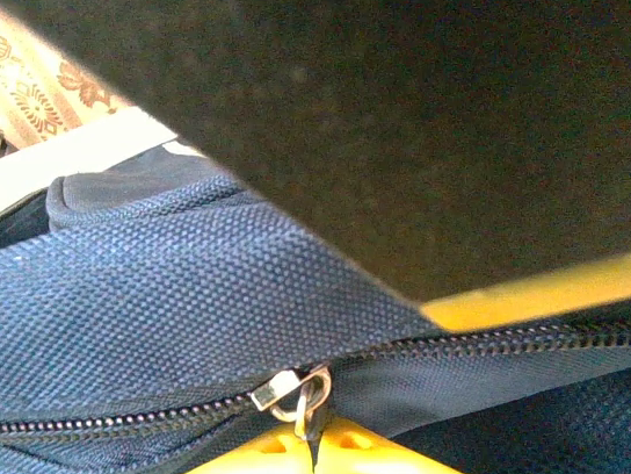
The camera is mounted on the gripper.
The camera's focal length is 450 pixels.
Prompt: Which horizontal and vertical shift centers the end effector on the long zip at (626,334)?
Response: 5.1 centimeters to the right, 3.1 centimeters up

